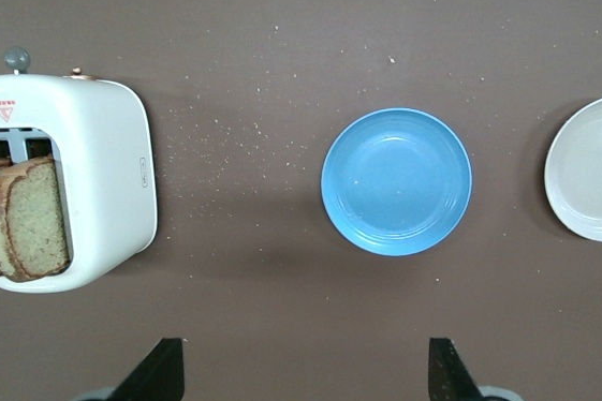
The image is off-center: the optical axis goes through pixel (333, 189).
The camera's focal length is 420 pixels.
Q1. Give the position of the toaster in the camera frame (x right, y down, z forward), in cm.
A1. (-24.9, -6.8, 40.3)

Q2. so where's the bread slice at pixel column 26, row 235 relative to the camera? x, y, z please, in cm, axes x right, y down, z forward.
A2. (-27.2, 4.1, 36.4)

